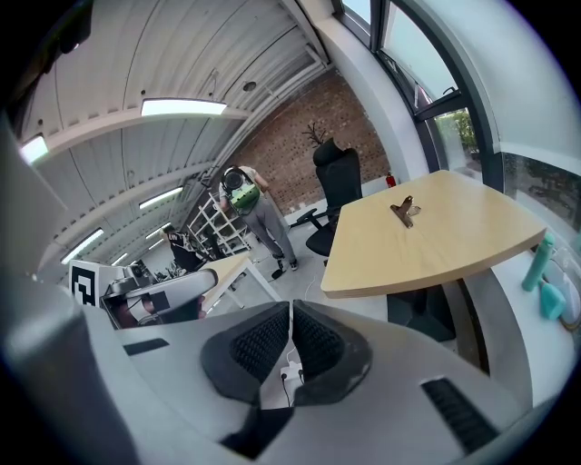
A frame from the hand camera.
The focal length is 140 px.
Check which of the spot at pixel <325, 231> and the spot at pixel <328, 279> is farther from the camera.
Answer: spot at pixel <325, 231>
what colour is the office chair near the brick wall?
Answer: the chair is black.
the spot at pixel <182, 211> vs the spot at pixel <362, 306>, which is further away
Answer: spot at pixel <182, 211>
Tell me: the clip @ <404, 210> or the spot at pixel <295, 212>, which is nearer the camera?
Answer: clip @ <404, 210>
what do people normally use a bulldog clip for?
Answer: it's normally used to hold sheets of paper together.
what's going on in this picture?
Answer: it's a tilted fisheye view from a gripper in an office-like room, with a clip on a light wooden table, a black chair, and a person standing in the background.
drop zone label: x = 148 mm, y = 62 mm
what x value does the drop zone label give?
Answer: the label gives x as 148 mm.
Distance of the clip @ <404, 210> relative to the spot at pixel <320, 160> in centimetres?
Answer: 98
